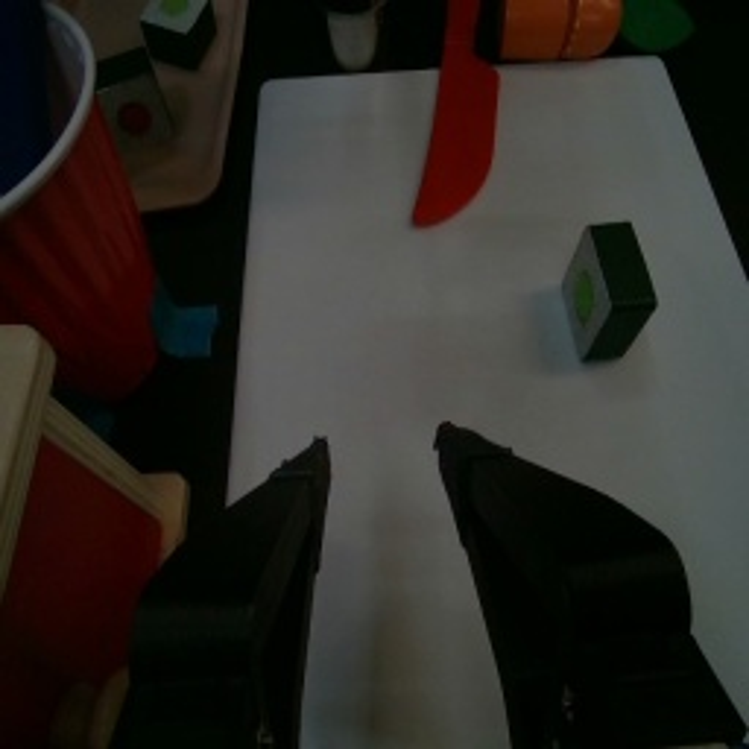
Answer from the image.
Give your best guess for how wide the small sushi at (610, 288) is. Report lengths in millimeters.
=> approximately 34 millimeters
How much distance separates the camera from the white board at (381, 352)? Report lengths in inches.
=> approximately 8 inches
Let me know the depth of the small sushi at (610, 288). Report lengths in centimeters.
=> approximately 18 centimeters
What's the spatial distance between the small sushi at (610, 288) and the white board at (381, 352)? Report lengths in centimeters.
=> approximately 10 centimeters
